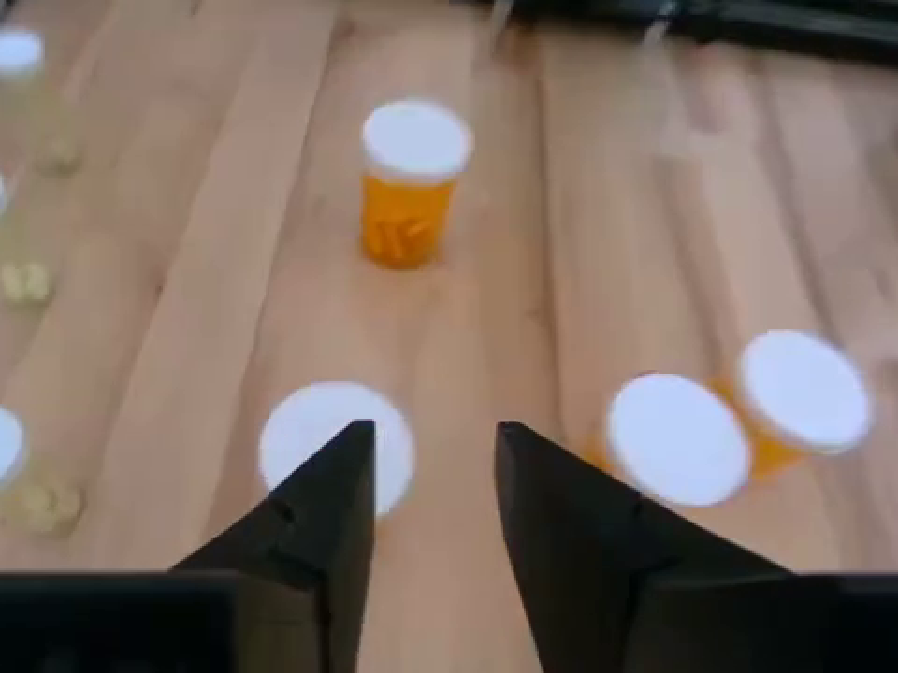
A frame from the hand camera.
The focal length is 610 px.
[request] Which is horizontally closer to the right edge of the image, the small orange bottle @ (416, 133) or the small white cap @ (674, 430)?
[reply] the small white cap
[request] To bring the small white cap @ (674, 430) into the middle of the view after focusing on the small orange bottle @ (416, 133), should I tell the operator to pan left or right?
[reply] right
